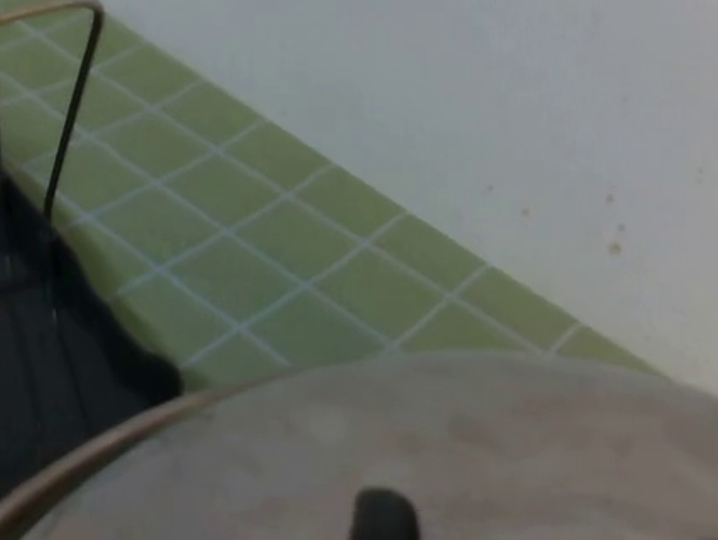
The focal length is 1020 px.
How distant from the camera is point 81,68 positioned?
51.1 centimetres

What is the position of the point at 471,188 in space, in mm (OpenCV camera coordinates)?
(51, -37, 467)

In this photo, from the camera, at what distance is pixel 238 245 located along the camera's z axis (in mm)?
439

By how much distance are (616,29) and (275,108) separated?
197 millimetres

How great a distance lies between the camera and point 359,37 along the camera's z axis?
478 mm

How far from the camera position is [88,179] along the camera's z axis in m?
0.456

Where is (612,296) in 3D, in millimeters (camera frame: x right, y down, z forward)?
(107, 11, 440)

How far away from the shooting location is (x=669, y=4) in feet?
1.207

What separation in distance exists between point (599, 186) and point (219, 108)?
0.196 m

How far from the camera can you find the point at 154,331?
393 millimetres

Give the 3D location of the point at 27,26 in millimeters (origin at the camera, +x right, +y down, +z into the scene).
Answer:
(-178, -131, 546)

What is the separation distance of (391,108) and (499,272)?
0.094 metres

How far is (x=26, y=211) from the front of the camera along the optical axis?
0.423 metres

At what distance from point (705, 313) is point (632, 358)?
3.3cm

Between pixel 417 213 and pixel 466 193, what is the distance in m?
0.028

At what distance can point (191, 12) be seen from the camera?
0.552m

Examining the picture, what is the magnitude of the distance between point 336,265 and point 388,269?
0.023 m

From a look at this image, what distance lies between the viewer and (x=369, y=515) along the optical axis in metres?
0.106
